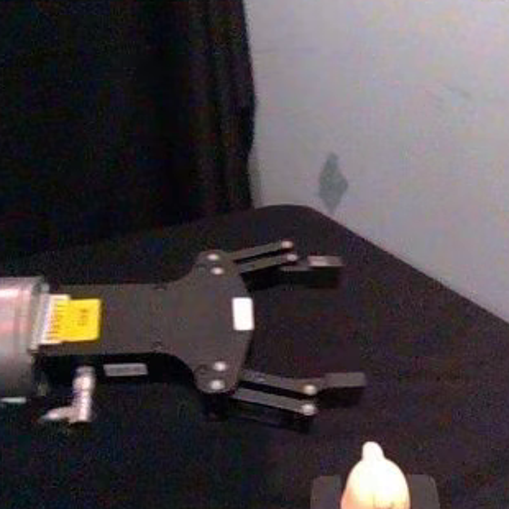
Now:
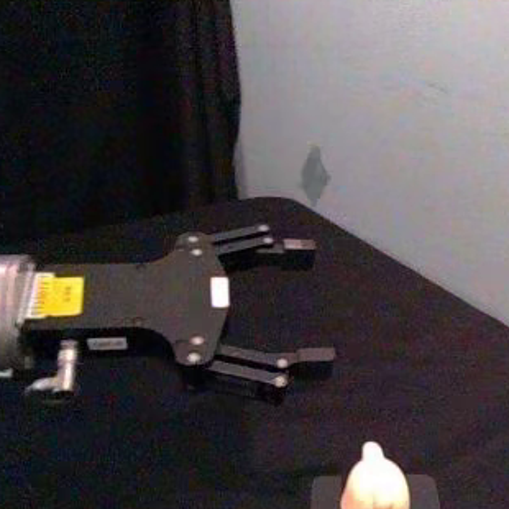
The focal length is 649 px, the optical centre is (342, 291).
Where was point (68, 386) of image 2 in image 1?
[84, 417]
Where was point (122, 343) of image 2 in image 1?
[140, 369]
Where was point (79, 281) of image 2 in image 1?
[96, 304]
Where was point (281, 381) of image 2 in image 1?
[309, 409]
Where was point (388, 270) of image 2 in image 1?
[409, 280]
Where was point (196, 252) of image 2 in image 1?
[216, 270]
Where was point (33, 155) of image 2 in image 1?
[46, 166]
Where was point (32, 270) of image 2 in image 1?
[45, 292]
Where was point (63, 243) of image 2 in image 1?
[76, 256]
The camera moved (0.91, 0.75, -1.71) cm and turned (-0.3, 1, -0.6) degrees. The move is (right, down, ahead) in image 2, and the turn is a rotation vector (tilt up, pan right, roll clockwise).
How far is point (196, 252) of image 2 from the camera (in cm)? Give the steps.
Same point in image 1: (216, 270)
Lens distortion: small
With the camera's turn undone = (216, 270) rotated by (0.3, -1, 0.6) degrees = (204, 265)
Parallax in y = 265 - 252 = 13 px
Pixels from centre = 265 - 291 = -26 px
Depth = (focal length * move down - pixels from centre * move ahead) / parallax = (649 * 0.75 - (-26) * (-1.71)) / 13 = (486.75 - 44.46) / 13 = 442.29 / 13 = 34.0 cm
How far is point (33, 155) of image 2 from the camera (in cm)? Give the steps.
Same point in image 1: (46, 166)
Lens distortion: small
With the camera's turn undone = (46, 166) rotated by (0.3, -1, 0.6) degrees = (33, 158)
Parallax in y = 158 - 155 = 3 px, too small to triangulate
Depth ≈ 85.1 cm
